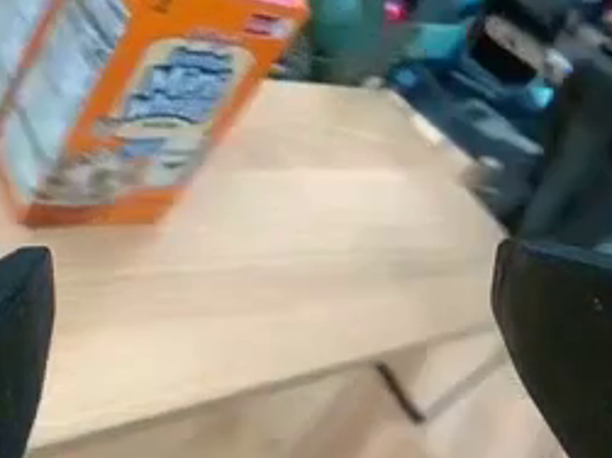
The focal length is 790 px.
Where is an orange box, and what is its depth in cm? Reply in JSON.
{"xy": [179, 18], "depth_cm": 26.5}
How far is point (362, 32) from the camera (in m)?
0.600
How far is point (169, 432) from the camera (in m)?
0.463
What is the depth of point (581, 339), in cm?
8.6
